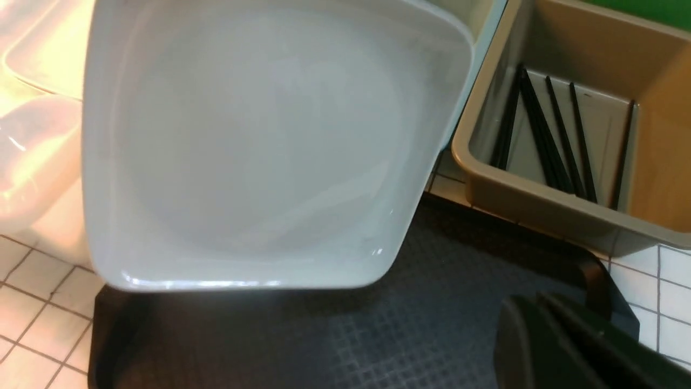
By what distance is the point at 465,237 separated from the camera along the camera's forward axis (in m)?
0.493

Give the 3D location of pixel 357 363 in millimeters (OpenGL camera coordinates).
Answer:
(2, -137, -418)

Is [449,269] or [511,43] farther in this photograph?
[511,43]

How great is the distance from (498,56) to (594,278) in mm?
247

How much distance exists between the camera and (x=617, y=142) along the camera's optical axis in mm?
587

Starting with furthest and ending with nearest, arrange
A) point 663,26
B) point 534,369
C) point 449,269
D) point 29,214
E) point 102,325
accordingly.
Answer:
point 663,26, point 449,269, point 102,325, point 29,214, point 534,369

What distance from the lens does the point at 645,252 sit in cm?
50.8

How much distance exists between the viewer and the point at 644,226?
1.360ft

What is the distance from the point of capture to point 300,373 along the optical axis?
0.412 metres

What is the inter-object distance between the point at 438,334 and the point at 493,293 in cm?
7.0

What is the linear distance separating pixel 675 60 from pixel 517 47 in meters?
0.178

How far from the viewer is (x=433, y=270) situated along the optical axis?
472mm

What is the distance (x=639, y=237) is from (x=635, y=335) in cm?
8.5

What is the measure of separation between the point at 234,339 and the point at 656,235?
369 mm

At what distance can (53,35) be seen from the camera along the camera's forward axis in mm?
586

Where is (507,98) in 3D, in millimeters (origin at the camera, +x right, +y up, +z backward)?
(193, 133, -619)

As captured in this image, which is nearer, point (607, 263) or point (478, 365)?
point (478, 365)

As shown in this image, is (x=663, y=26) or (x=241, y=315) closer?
(x=241, y=315)

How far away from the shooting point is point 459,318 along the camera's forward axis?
0.446 meters

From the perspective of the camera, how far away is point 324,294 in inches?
17.80

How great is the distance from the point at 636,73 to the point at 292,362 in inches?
20.84

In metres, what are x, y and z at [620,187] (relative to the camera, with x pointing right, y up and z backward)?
(0.296, 0.018, -0.550)

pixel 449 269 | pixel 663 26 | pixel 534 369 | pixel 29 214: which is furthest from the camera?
pixel 663 26
